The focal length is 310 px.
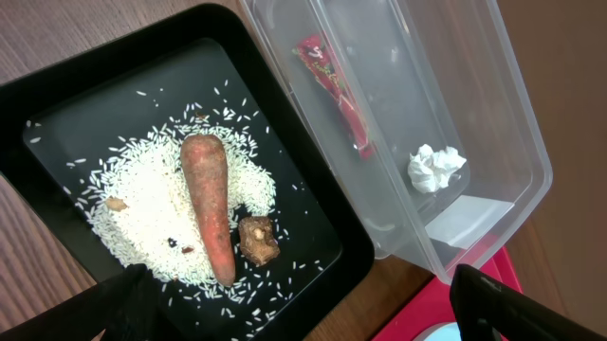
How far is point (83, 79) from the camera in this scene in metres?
0.22

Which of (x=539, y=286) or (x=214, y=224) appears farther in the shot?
(x=539, y=286)

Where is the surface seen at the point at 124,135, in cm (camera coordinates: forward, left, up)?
(24.0, 14.1, 2.8)

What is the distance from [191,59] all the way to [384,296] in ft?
1.03

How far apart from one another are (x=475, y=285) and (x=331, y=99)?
249mm

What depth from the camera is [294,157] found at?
298mm

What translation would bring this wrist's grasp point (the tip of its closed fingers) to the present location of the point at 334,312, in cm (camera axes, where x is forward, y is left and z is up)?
(22.4, -3.3, -11.3)

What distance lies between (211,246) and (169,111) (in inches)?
4.62

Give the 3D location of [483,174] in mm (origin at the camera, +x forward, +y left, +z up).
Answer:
(363, -214, -4)

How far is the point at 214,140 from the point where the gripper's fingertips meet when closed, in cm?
17.2

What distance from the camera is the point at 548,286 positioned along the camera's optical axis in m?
0.49

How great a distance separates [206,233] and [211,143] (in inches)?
2.84

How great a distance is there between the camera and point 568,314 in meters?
0.51

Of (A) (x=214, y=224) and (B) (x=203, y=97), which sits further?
(B) (x=203, y=97)

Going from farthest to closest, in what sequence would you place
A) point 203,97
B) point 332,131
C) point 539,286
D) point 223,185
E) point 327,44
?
point 539,286
point 332,131
point 203,97
point 223,185
point 327,44

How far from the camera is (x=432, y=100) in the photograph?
1.238 ft

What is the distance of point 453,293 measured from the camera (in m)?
0.09

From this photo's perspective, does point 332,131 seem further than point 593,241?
No

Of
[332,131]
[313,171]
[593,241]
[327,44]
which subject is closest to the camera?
[327,44]

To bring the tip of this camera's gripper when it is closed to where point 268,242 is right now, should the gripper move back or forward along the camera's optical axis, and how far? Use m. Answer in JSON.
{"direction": "forward", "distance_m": 0.168}

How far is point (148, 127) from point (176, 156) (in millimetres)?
32

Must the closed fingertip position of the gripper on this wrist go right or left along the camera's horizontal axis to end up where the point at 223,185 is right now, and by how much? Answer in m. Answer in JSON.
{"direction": "left", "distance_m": 0.063}

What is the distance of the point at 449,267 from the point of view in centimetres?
26.6

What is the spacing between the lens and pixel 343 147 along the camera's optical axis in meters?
0.32

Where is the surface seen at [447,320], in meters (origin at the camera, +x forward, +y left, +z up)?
(0.384, -0.181, -0.188)

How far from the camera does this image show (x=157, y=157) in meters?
0.25

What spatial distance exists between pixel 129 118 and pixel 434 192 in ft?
1.08
